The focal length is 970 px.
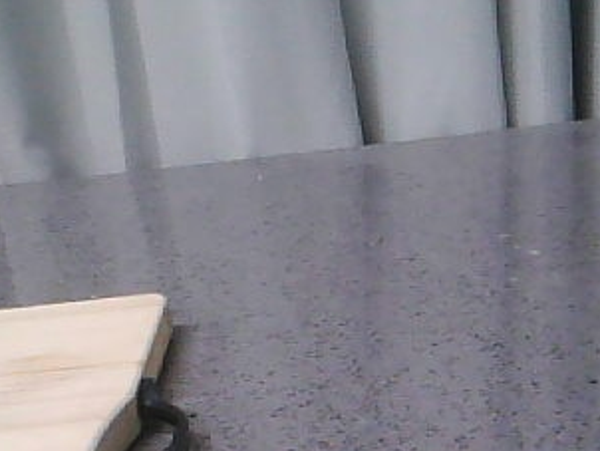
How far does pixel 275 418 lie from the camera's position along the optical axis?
35.2 cm

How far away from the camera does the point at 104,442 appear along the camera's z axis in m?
0.32

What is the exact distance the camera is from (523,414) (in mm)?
334

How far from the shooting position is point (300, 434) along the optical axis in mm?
338

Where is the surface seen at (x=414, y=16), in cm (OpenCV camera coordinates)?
(8.5, -15.5, 73.8)

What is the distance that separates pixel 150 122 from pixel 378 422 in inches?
19.57

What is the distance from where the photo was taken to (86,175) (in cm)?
79.2

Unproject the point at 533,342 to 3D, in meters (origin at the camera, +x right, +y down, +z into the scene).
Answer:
(0.094, 0.047, 0.389)

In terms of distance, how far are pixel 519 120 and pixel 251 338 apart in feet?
1.33

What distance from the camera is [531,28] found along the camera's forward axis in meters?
0.73

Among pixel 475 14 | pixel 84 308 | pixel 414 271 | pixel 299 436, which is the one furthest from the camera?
pixel 475 14

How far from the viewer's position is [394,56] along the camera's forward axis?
0.75m

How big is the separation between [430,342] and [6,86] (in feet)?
1.53

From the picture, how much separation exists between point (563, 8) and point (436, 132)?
127mm

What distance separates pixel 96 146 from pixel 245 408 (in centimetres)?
46.5

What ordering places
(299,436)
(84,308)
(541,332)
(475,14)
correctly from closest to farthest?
(299,436) → (541,332) → (84,308) → (475,14)

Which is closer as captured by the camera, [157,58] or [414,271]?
[414,271]

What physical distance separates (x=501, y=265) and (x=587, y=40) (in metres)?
0.33

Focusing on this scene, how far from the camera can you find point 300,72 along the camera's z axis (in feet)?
2.44

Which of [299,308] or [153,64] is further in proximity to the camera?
[153,64]

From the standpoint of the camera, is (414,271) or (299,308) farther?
(414,271)

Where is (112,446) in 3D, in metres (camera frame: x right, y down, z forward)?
(-0.064, 0.075, 0.329)

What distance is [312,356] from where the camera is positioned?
1.310 ft
